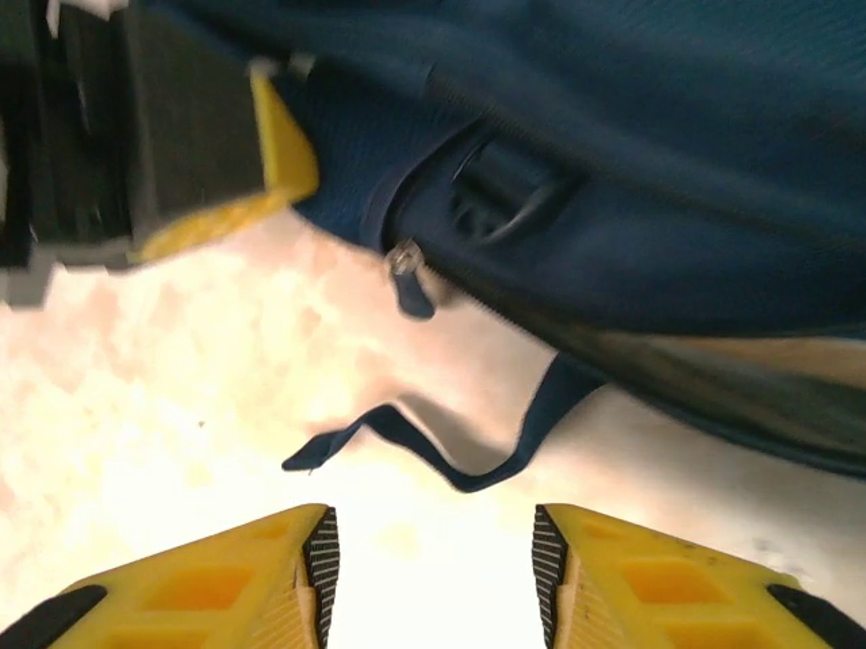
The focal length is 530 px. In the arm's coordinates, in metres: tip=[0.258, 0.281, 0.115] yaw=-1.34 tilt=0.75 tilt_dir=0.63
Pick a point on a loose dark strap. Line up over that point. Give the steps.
Loose dark strap: pixel (468, 483)
Going straight down, the gripper lands at: (533, 492)
Offset right in the image ≈ -0.023 m
Offset up in the image ≈ 0.003 m
Image right, in the arm's axes = (cos(yaw), sin(yaw)) = (cos(-1.34), sin(-1.34)) = (0.229, -0.973)
Image up, in the arm's axes = (-sin(yaw), cos(yaw)) = (0.973, 0.229)
Move = offset right × image right + offset up × image up = -0.023 × (0.229, -0.973) + 0.003 × (0.973, 0.229) = (-0.002, 0.023) m
Target = tip + move = (0.258, 0.281) + (-0.002, 0.023) = (0.256, 0.304) m
Length of the move = √((-0.002)² + 0.023²) = 0.023 m
Lined up before moving (within 0.02 m)? 0.023 ≥ 0.02, so no
